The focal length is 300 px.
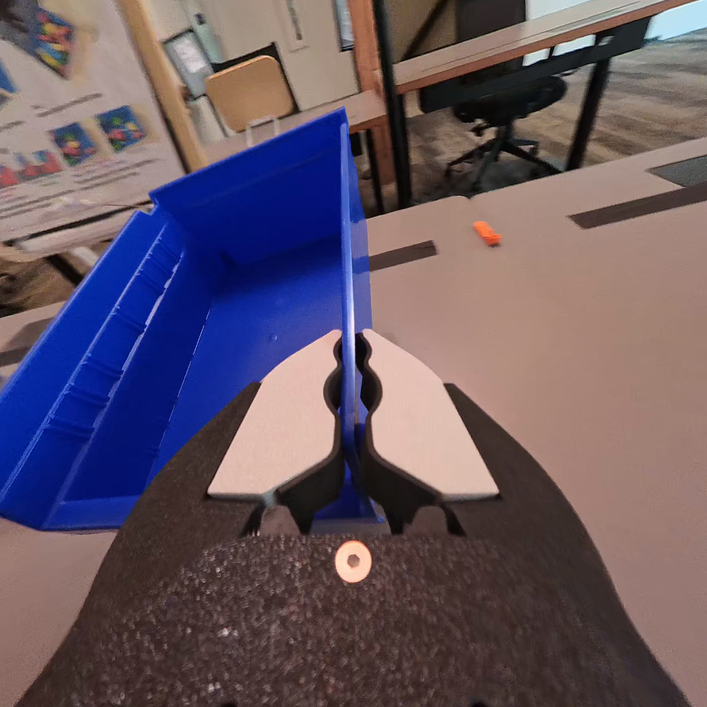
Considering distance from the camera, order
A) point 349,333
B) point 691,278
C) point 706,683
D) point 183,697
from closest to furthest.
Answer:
point 183,697 → point 349,333 → point 706,683 → point 691,278

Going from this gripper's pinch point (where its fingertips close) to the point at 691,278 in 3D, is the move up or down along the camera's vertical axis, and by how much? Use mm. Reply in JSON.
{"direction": "up", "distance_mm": 73}

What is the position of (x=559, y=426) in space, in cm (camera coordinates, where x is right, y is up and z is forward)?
(17.2, -6.1, 24.7)

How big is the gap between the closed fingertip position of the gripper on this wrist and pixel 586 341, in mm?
278

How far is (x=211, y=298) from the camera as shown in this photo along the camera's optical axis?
1.074ft

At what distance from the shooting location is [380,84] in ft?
4.807

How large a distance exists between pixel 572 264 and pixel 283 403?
1.435 ft

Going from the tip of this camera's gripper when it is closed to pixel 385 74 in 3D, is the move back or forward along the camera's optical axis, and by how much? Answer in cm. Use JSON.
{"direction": "forward", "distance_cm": 98.9}

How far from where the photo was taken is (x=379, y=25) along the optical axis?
1.036 m

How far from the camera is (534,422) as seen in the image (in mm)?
254

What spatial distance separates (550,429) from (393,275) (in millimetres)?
286

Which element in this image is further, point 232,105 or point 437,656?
point 232,105

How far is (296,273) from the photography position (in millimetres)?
309

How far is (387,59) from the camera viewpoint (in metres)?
1.100

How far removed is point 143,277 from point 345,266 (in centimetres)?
21.4

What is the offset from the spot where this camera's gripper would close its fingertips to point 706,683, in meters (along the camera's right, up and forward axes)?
(0.177, -0.174, 0.005)

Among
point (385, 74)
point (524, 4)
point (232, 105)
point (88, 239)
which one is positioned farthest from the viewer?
point (524, 4)

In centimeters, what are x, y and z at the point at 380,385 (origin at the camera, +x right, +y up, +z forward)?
(0.9, -1.0, 9.4)

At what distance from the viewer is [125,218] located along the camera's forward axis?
364mm

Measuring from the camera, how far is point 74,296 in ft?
0.700

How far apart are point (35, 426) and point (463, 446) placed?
0.242m

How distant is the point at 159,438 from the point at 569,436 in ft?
1.092

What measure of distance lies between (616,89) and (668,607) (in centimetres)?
427.0

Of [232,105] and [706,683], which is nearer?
[706,683]

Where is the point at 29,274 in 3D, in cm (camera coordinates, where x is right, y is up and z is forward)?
(-356.2, 86.9, 326.2)

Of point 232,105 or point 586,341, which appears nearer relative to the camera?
point 586,341

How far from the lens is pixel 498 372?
294 millimetres
